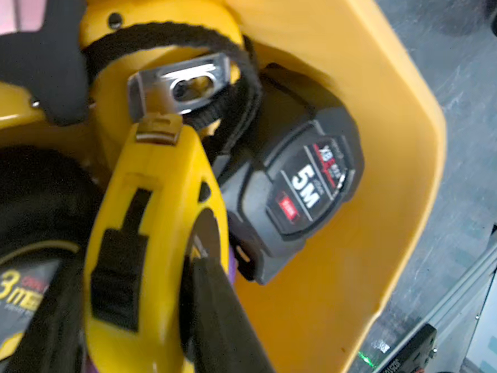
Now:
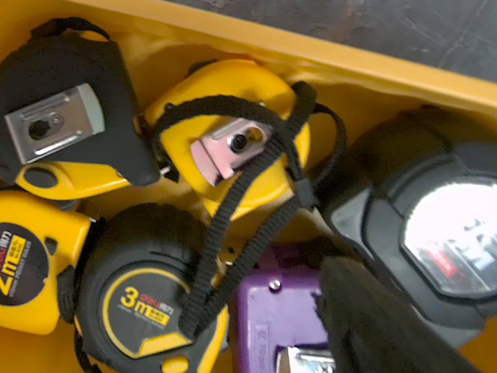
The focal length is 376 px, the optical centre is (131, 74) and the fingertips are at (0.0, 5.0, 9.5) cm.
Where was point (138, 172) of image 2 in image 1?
[67, 104]
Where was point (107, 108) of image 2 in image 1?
out of view
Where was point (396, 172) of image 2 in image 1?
[271, 142]
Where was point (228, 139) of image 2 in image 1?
[172, 82]
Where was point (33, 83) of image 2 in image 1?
out of view
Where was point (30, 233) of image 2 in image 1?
out of view
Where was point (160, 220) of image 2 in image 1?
[55, 174]
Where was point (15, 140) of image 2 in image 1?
out of view
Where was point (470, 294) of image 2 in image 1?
[300, 228]
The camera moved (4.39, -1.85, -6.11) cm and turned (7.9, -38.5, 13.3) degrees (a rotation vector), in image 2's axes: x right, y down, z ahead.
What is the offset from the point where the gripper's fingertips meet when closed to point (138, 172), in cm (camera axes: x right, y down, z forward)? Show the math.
Match in image 1: (67, 104)
Lens distortion: small
With the camera's turn undone = (67, 104) rotated by (-7.9, 38.5, -13.3) degrees = (356, 149)
Disparity in x = 356 − 138 = 218 px
Pixels from centre = 356 − 131 = 225 px
Depth = (focal length × move right − pixels from centre × move ahead) / disparity = (376 × 4.39 − 225 × (-6.11)) / 218 = (1650.64 − (-1374.75)) / 218 = 3025.39 / 218 = 13.9 cm
Right of the camera ≈ 0.3 cm
Down from the camera ≈ 3.4 cm
Offset = (right, down, depth) − fingertips = (0.3, 3.4, 13.9) − (0.0, 5.0, 9.5) = (0.3, -1.6, 4.4) cm
Would the fingertips close on that exact spot? no
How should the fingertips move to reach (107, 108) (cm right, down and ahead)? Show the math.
Match in image 1: out of view, so can't triangulate
Depth by eye ≈ 13.9 cm
Right of the camera = (x − centre x) × depth / focal length = (107 − 131) × 13.9 / 376 = -0.9 cm
Down from the camera = (y − centre y) × depth / focal length = (108 − 74) × 13.9 / 376 = 1.3 cm
Offset = (right, down, depth) − fingertips = (-0.9, 1.3, 13.9) − (0.0, 5.0, 9.5) = (-0.9, -3.7, 4.4) cm
Would the fingertips close on that exact spot? no
